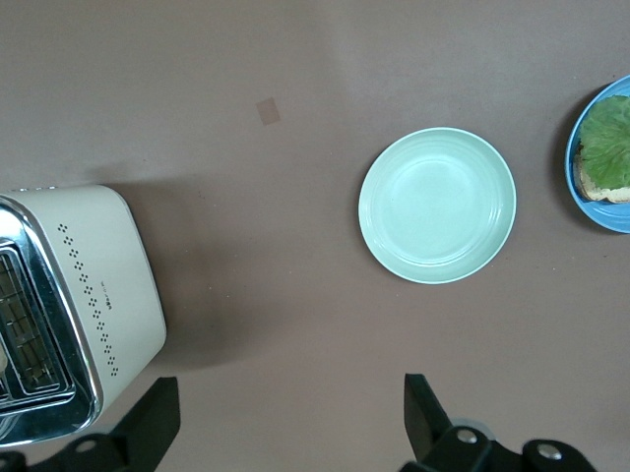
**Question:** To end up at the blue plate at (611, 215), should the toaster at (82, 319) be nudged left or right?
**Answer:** Right.

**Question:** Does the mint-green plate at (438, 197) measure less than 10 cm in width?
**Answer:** No.

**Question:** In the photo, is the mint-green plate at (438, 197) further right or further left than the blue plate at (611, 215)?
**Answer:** Left.

